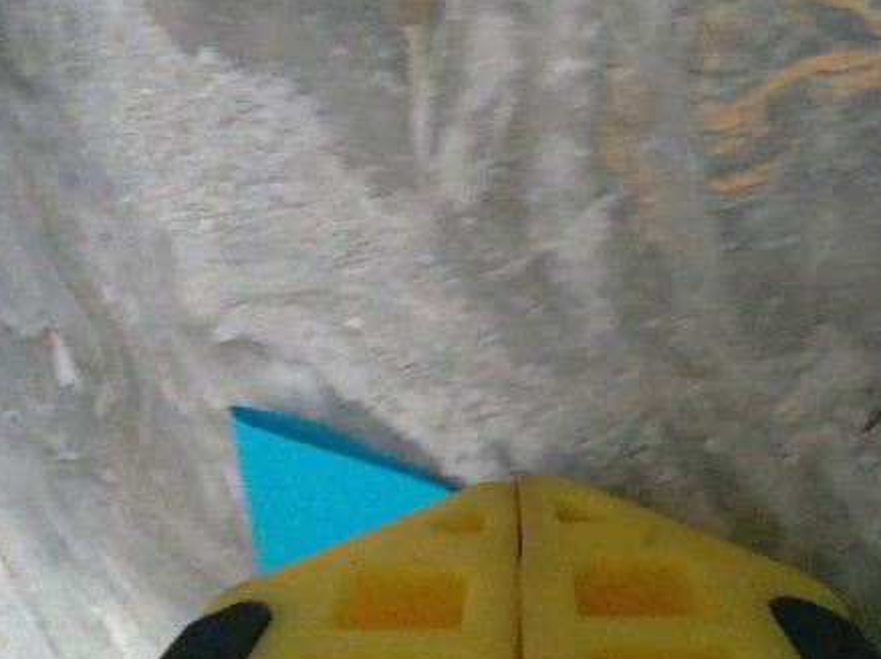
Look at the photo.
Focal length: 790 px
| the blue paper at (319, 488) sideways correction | left 1.4 in |
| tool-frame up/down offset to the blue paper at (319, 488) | down 1.2 in |
